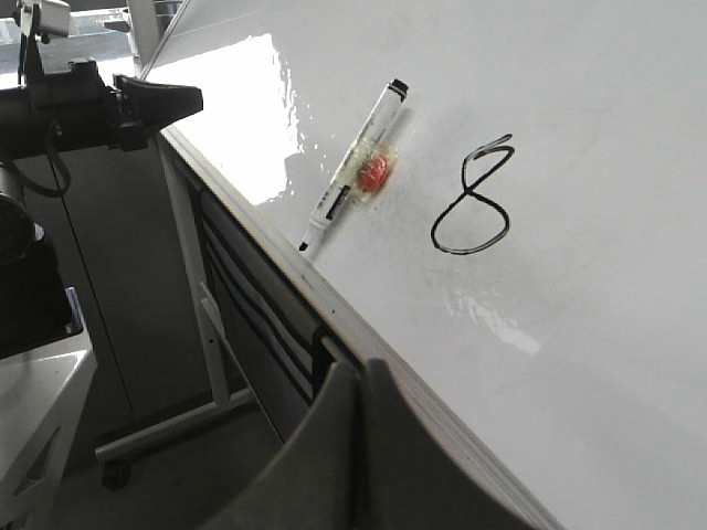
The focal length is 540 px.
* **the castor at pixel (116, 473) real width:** 7 cm
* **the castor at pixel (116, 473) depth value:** 132 cm
